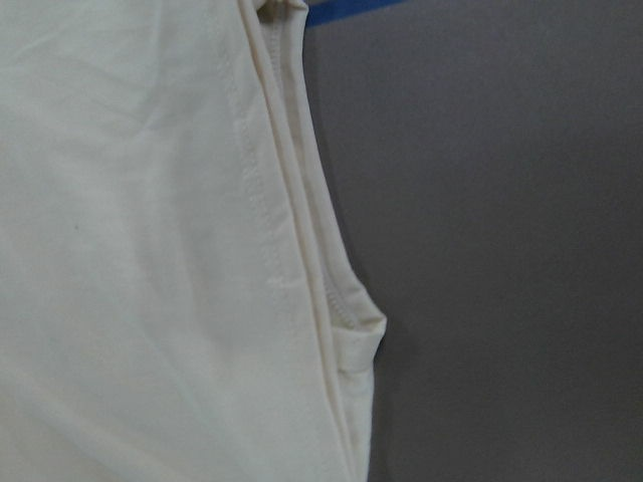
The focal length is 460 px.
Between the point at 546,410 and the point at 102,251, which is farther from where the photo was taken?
the point at 102,251

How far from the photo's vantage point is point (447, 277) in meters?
0.204

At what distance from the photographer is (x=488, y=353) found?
20.0cm

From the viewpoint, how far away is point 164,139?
0.753ft

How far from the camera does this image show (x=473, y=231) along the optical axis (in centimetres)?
20.1

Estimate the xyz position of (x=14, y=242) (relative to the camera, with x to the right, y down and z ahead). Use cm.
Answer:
(-16.5, 0.2, 24.8)

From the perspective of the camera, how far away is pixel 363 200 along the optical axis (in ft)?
0.695

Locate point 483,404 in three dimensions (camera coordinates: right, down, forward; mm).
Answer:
(69, 71, 200)

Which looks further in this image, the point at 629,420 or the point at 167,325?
the point at 167,325

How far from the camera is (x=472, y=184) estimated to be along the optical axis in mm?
201

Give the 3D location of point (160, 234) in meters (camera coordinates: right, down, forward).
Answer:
(-0.080, -0.002, 0.228)

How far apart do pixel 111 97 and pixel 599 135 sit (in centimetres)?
22.8

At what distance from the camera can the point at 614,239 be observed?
0.189m

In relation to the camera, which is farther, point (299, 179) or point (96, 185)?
point (96, 185)

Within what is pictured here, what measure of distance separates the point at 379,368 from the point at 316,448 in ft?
0.151

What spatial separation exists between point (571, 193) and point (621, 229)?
2.4 centimetres

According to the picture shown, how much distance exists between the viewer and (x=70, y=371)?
24.2 cm

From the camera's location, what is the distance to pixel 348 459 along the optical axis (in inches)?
8.13

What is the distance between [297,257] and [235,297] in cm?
3.6

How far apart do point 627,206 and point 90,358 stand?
10.20 inches

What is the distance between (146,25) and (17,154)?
9.8 cm
